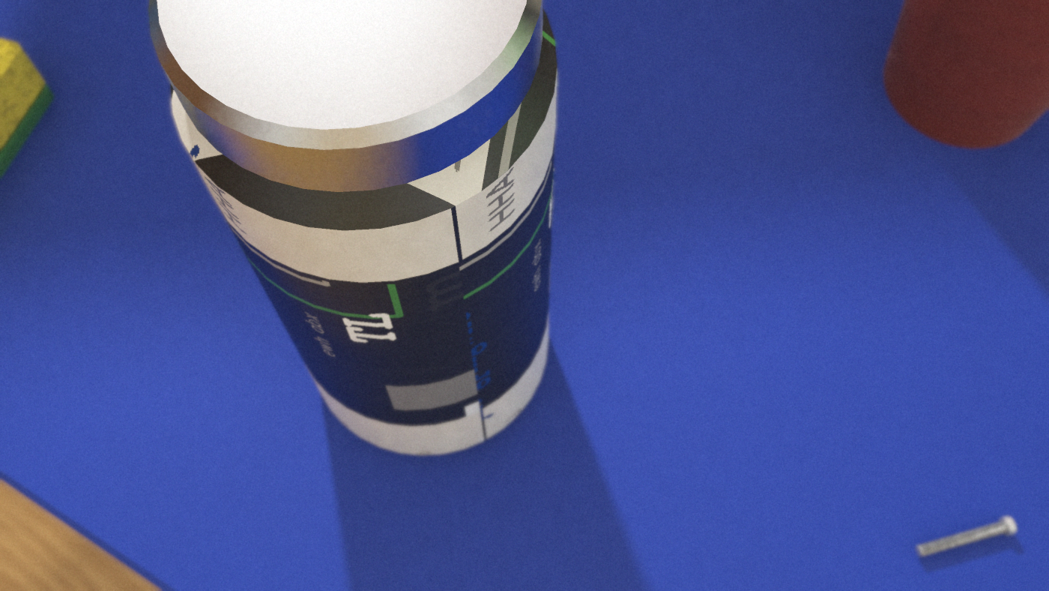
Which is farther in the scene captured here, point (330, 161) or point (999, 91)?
point (999, 91)

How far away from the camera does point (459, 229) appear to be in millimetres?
161

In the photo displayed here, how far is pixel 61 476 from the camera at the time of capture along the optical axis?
0.861 feet

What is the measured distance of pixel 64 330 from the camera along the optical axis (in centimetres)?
28.1

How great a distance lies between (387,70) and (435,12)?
0.013 m

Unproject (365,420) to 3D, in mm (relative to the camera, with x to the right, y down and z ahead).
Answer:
(-39, 30, 241)

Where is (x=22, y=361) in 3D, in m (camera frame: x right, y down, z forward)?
(-0.141, 0.019, 0.277)

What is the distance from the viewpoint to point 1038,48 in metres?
0.256

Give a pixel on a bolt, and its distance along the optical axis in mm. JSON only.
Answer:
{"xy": [969, 536], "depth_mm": 250}

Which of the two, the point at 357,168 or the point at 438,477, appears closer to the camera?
the point at 357,168

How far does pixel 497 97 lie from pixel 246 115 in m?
0.036

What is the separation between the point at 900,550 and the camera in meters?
0.252

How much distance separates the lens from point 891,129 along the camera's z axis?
309 mm

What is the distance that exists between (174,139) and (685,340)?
0.557 feet

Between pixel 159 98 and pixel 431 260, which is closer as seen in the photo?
pixel 431 260

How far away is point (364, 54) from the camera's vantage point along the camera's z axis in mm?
142

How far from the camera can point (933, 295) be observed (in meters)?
0.284

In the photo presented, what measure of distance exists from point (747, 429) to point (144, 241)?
0.183 meters
